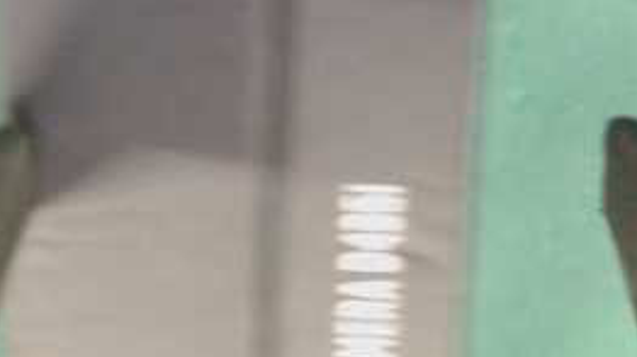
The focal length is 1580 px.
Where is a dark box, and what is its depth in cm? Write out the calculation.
Position in the image: (244, 100)
Opposite edges: (20, 108), (475, 108)
Span in the image = 475 - 20 = 455 px
True span ≈ 4.9 cm
Depth = focal length · true span / span in the image = 1580 · 4.9 / 455 = 17.0 cm
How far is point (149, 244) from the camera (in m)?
0.175
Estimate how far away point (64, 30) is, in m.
0.169
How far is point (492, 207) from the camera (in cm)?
26.5
